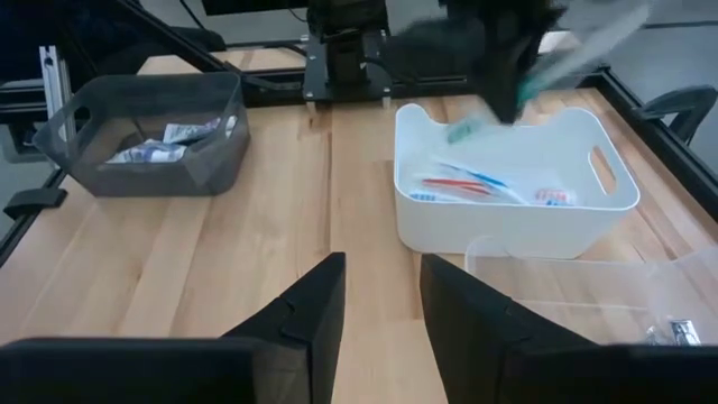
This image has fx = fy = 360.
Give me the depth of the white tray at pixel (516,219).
296 mm
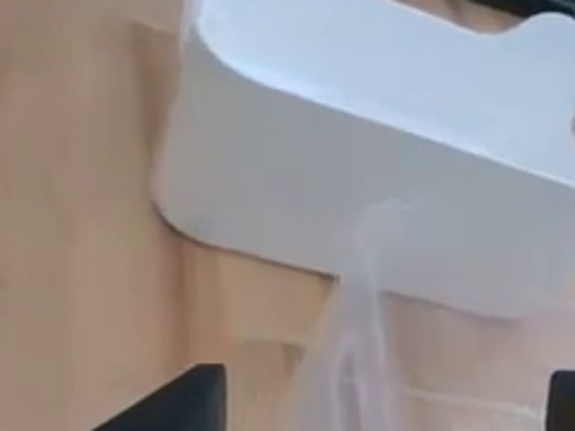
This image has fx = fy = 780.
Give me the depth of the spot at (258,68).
378 mm
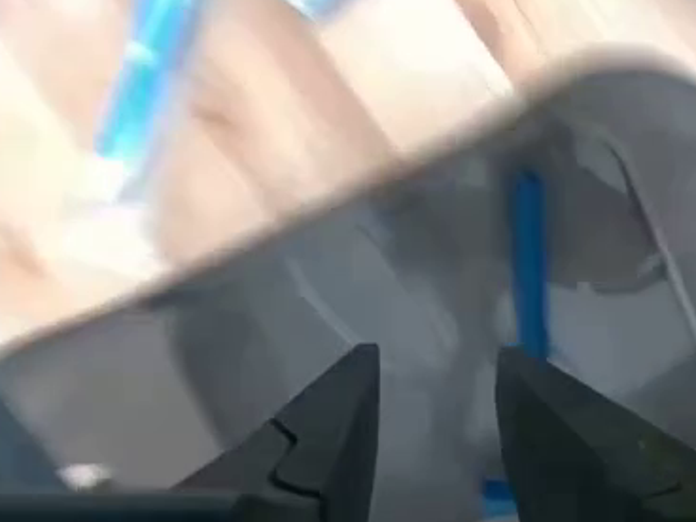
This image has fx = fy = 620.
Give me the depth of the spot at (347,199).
214 mm
